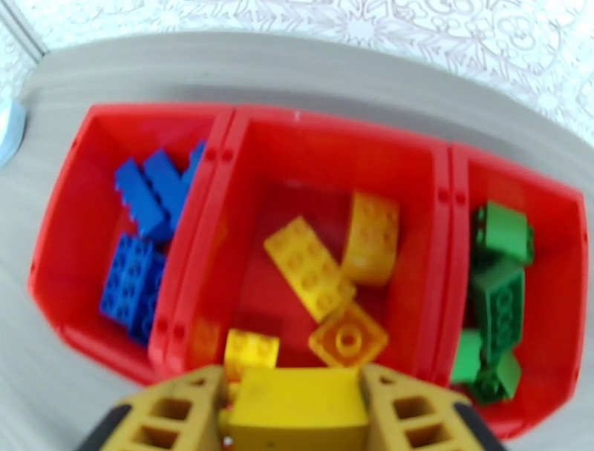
Question: What is the Euclidean distance between point (x=117, y=47) and point (x=57, y=356), in cm?
Answer: 38.2

Question: Tell me the distance between the camera and point (x=58, y=153). Measure in cm.
Answer: 26.4

Question: Point (x=330, y=205) from point (x=280, y=403), distance, in cm?
Answer: 16.5

